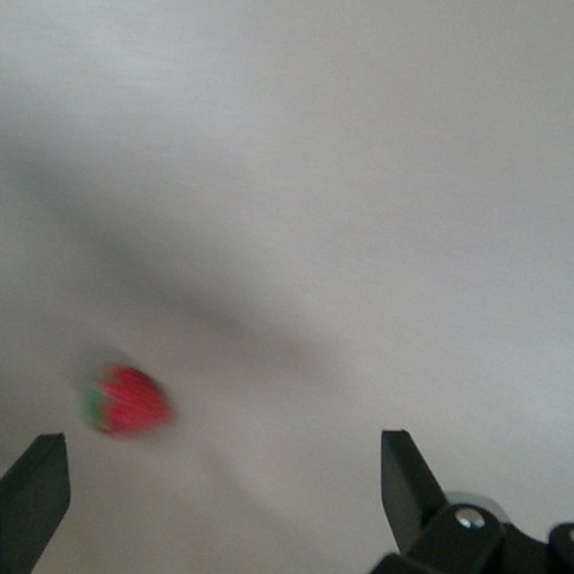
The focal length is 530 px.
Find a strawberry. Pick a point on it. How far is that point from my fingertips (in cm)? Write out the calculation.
Where the fingertips would meet: pixel (225, 440), depth: about 16.4 cm
Strawberry: pixel (129, 400), depth: about 23.6 cm
Ahead = object depth - fingertip depth = 23.6 - 16.4 = 7.2 cm
Right of the fingertips: about -4.7 cm
Down from the fingertips: about 0.9 cm
Distance = sqrt(ahead^2 + right^2 + down^2) = sqrt(7.2^2 + (-4.7)^2 + 0.9^2) = 8.6 cm
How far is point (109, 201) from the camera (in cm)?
24.4
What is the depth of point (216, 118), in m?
0.239
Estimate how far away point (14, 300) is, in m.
0.249
